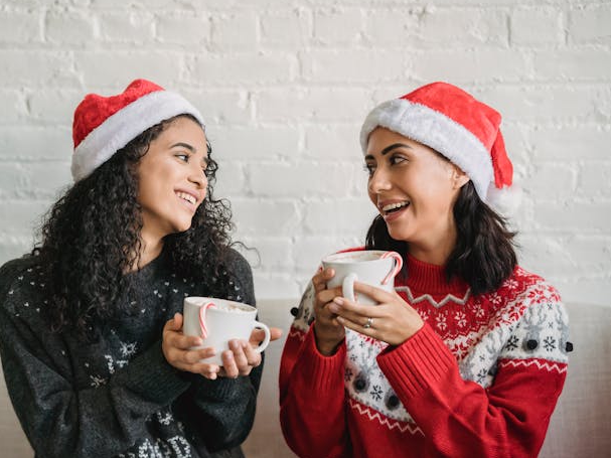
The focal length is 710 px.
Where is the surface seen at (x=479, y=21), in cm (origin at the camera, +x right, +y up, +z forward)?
(43, 52, 177)

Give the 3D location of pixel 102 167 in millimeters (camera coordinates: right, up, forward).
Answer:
(-391, 118, 1344)

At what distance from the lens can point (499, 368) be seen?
1291 millimetres

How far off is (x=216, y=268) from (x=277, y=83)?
59 cm

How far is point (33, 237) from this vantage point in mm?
1773

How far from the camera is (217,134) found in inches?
69.4

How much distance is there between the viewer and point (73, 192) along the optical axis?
1380mm

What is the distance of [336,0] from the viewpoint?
5.77 feet

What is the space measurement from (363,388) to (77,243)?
61 centimetres

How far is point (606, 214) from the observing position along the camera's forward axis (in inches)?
71.0

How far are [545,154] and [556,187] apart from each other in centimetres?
9

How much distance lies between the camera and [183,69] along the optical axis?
1.76 meters

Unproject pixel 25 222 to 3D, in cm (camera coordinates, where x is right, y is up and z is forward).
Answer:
(-71, 2, 177)

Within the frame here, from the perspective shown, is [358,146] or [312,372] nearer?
[312,372]

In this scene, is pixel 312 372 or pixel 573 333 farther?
pixel 573 333

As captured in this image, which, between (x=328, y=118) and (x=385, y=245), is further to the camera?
(x=328, y=118)

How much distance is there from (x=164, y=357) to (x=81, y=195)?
15.1 inches

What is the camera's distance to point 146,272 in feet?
4.49

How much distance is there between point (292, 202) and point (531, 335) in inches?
28.4

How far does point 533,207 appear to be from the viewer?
181 cm

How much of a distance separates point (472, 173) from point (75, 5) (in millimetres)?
1070
